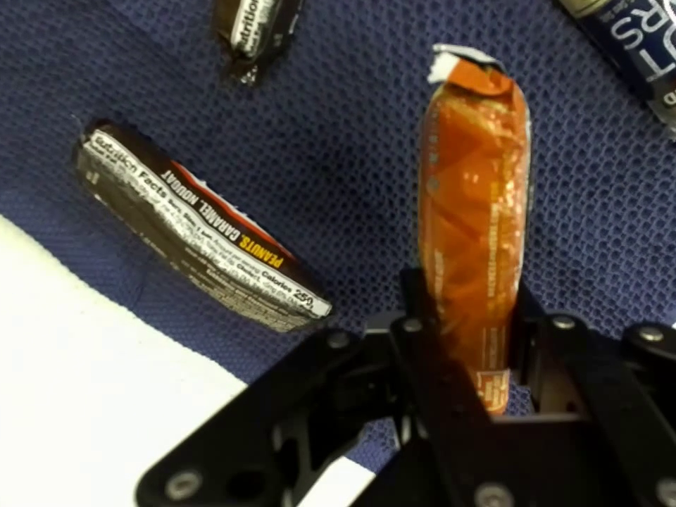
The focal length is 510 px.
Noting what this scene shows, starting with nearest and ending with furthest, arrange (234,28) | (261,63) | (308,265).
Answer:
(234,28) < (261,63) < (308,265)

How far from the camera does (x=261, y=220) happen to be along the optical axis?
23.0 centimetres

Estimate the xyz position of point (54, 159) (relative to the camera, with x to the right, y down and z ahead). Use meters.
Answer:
(-0.122, -0.041, 0.228)

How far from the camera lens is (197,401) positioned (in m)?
0.28

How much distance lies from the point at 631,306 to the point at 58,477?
0.34 m

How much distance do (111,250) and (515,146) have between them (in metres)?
0.19

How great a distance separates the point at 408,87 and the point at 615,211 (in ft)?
0.32

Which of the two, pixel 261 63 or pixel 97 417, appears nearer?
pixel 261 63

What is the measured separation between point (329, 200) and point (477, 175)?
10.1cm

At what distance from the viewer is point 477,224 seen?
131 millimetres

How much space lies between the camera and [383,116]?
0.20 m

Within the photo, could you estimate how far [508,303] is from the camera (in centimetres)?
14.1

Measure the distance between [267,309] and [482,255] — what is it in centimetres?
11.0

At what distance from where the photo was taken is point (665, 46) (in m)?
0.16

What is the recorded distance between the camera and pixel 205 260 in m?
0.21

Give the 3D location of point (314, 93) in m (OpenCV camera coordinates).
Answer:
(-0.009, -0.062, 0.200)

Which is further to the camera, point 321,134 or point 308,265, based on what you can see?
point 308,265

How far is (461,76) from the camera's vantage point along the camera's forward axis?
0.406ft

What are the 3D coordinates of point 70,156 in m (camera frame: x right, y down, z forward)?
(-0.114, -0.042, 0.227)

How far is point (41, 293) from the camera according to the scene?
265 mm

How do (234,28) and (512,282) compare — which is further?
(234,28)

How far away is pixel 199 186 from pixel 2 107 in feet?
0.29

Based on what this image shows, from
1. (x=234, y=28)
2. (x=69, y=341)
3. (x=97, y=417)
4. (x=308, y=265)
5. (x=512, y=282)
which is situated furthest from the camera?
(x=97, y=417)
